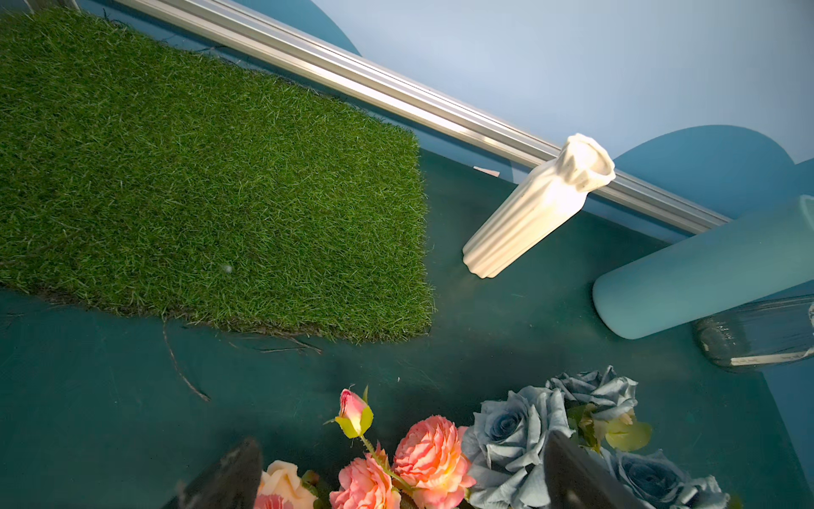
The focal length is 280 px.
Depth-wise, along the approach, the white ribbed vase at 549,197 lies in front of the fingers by 19.2 centimetres.
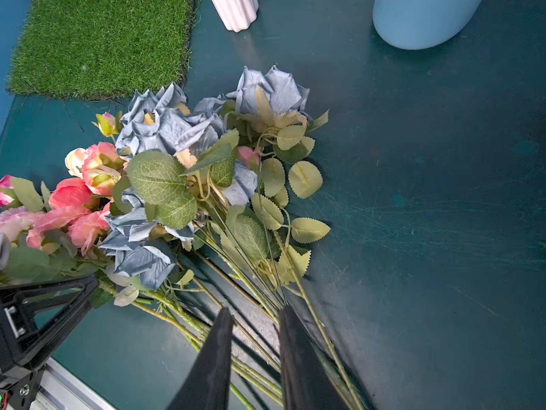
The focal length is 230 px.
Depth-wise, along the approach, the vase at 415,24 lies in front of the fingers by 21.8 centimetres.
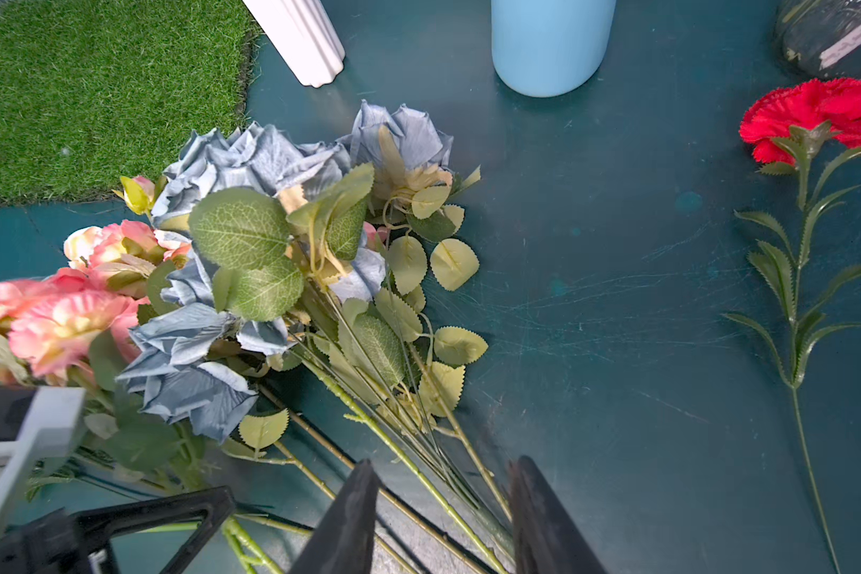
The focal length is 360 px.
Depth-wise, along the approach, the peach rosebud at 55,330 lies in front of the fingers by 12.1 centimetres.
